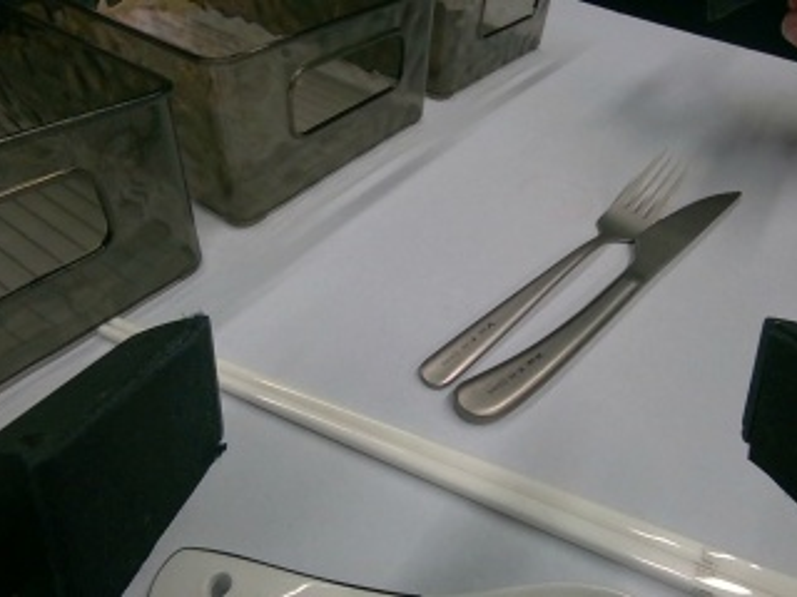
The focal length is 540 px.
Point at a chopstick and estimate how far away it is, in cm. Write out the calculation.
Pixel: (676, 560)
Edge pixels: (503, 514), (517, 477)
Size in pixels = sqrt((517 - 503)**2 + (514 - 477)**2) = 40 px
Actual size ~ 1.3 cm
Depth = focal length * actual size / size in pixels = 540 * 1.3 / 40 = 17.6 cm
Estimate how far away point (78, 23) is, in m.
0.21
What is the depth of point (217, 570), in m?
0.15
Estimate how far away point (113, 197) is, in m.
0.18
